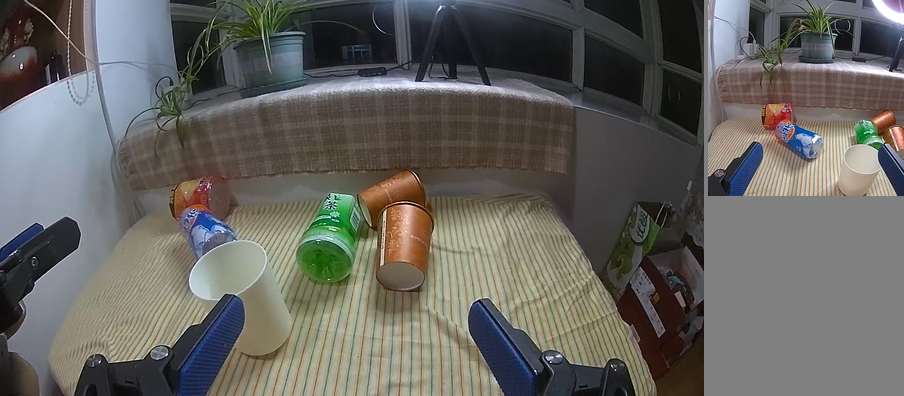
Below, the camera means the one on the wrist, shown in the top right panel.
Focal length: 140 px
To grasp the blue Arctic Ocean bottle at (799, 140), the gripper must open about 6 centimetres.
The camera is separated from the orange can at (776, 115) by 42 centimetres.
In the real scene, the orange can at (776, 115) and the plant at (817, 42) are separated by 30 centimetres, point to point.
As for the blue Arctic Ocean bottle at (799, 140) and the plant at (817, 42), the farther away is the plant.
